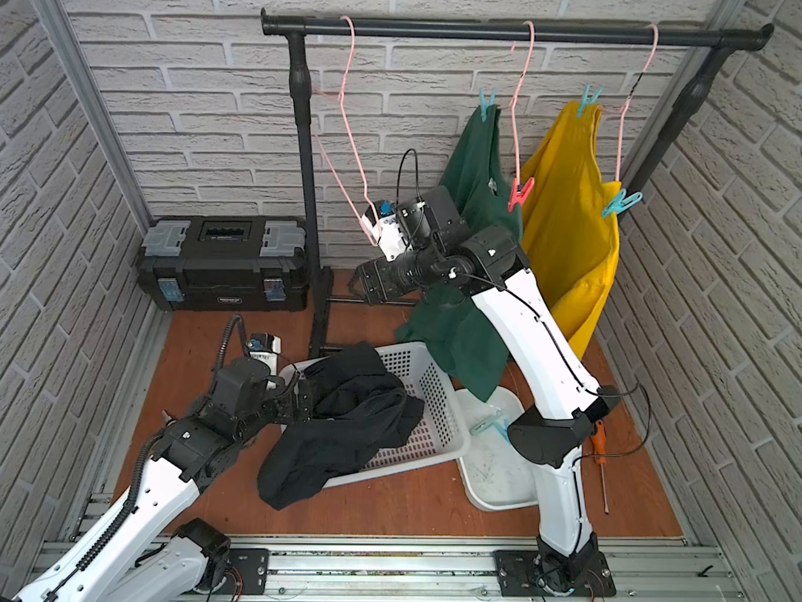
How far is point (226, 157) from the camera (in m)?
1.01
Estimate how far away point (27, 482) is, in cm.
73.4
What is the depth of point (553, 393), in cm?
50.1
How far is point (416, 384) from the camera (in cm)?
98.5
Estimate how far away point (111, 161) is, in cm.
97.0
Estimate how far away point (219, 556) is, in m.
0.66
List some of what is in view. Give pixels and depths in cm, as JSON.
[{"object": "black t-shirt", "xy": [352, 396], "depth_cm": 88.5}, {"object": "red clothespin green shirt", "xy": [520, 197], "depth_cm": 57.2}, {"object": "white perforated laundry basket", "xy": [438, 432], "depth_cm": 90.3}, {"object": "aluminium base rail", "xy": [417, 587], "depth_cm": 74.9}, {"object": "pink hanger of yellow shirt", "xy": [617, 155], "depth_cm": 60.7}, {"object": "black toolbox", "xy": [227, 263], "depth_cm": 100.7}]
